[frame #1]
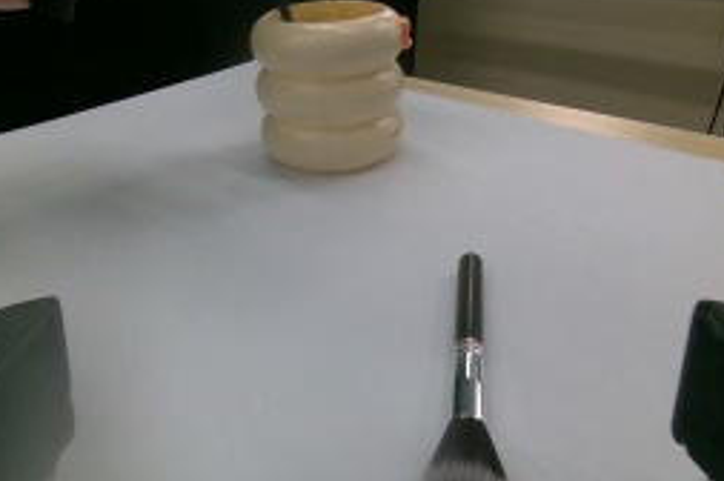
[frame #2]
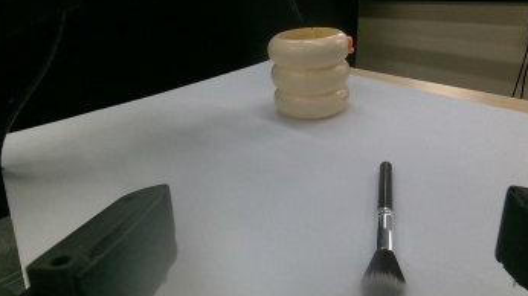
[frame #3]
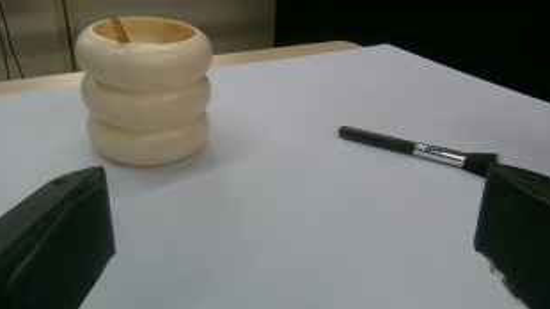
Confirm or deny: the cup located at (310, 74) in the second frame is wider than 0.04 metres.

Yes.

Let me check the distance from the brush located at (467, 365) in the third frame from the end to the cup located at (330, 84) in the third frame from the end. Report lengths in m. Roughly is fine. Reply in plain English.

About 0.22 metres.

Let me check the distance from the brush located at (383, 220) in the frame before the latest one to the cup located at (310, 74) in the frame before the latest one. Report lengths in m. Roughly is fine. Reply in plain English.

The distance is about 0.22 metres.

